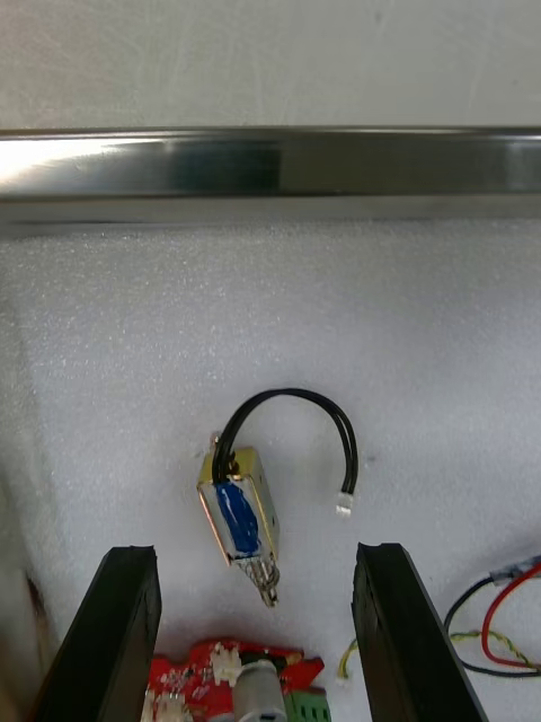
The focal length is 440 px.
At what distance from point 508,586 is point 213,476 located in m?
0.11

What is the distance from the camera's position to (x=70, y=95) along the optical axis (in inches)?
3.93

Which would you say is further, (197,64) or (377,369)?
(377,369)

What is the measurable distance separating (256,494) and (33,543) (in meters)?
0.07

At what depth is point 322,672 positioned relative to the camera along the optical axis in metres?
0.16

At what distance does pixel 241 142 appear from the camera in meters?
0.08

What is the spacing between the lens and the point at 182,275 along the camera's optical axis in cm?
11.2

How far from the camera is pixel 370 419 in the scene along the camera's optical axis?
0.426ft

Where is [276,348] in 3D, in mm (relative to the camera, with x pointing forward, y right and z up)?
(120, 5, 1)

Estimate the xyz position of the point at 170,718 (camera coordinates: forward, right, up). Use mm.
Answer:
(143, -29, -120)

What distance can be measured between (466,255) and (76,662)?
0.12 m

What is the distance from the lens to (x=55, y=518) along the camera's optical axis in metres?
0.13

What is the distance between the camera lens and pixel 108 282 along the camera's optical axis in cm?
11.1

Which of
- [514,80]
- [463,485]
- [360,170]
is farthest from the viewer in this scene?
[463,485]

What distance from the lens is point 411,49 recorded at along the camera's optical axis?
10.3cm

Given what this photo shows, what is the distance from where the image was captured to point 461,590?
6.13 inches

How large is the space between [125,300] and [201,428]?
4.1 centimetres

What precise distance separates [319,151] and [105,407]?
0.09 metres

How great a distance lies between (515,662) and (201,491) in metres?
0.15

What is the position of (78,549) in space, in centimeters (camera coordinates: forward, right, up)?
(13.7, -5.6, -6.2)

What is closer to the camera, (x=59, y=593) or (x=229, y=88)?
(x=229, y=88)

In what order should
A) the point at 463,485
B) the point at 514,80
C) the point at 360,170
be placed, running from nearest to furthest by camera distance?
1. the point at 360,170
2. the point at 514,80
3. the point at 463,485

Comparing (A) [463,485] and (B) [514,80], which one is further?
(A) [463,485]
